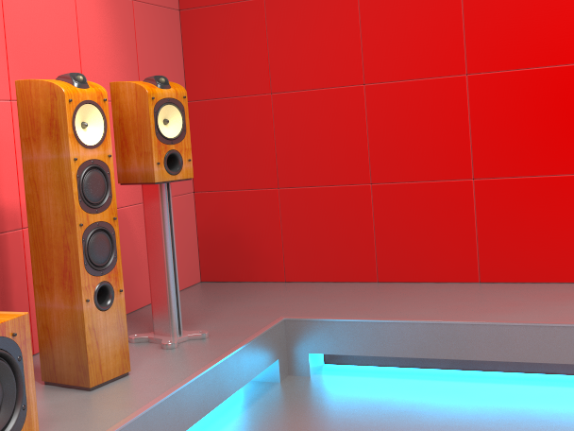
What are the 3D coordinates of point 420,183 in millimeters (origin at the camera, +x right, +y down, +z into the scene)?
(653, -157, 4169)

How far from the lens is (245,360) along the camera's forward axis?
3.23 meters

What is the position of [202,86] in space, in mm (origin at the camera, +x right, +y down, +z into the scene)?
(-460, -701, 4509)

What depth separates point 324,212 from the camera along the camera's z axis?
435cm

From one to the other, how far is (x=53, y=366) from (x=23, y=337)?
586 mm

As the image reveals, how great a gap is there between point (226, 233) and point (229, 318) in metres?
0.93

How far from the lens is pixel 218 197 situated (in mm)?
4554

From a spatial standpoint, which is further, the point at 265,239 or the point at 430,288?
the point at 265,239

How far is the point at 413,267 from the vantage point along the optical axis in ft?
13.9

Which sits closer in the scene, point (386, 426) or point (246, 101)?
point (386, 426)

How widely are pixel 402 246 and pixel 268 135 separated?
900mm

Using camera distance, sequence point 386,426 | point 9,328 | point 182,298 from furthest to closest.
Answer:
point 182,298, point 386,426, point 9,328

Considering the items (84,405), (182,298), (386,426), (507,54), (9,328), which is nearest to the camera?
(9,328)

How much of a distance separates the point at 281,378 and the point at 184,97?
1.25m

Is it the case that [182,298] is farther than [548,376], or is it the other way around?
[182,298]

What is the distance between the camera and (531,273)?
4.04 m

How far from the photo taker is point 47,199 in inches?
108

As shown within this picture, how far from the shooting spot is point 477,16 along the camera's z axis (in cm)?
398

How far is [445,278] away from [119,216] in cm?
161

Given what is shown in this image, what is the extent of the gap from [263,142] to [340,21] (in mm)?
740

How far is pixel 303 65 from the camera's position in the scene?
14.1 ft

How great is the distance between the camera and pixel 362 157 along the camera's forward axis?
13.9 feet

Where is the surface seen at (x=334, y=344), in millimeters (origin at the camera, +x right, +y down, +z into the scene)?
(197, 539, 3567)
